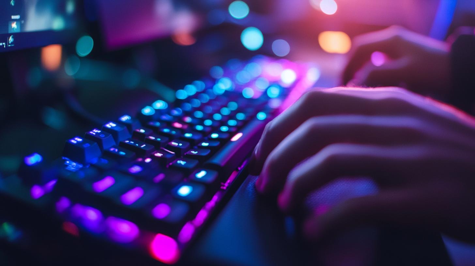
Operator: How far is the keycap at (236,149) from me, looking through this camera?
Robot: ~42.6 cm
